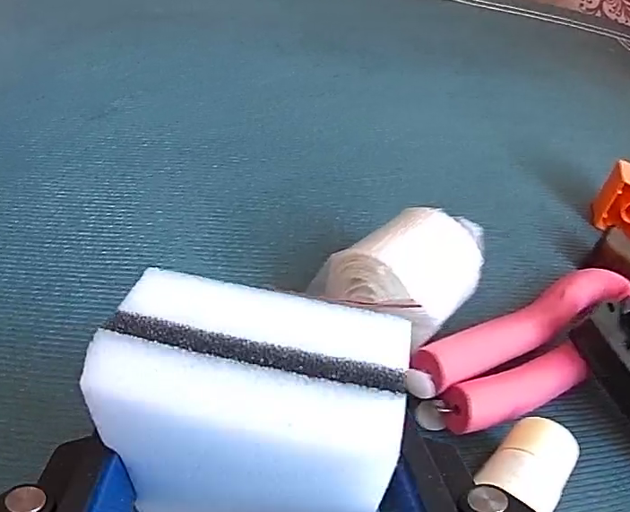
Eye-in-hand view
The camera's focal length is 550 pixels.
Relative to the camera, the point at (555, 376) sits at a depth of 167 mm.
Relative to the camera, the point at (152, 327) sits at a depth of 81 mm.
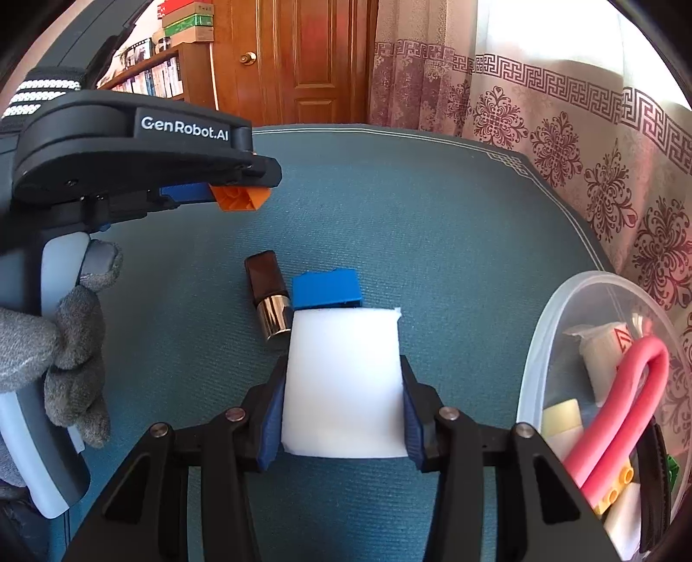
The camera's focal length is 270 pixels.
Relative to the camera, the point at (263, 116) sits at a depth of 1026 mm.
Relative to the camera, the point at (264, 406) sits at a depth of 81 mm.
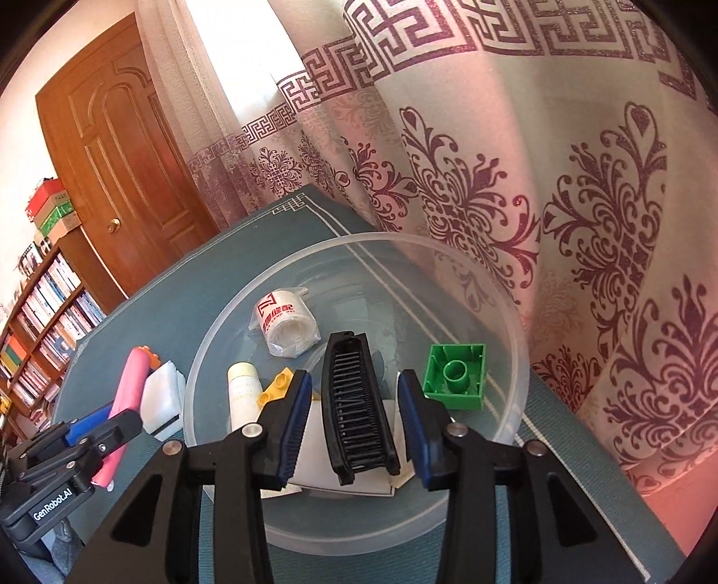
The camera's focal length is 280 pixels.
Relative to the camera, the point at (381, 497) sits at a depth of 115 mm.
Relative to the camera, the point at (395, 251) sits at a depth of 219 mm.
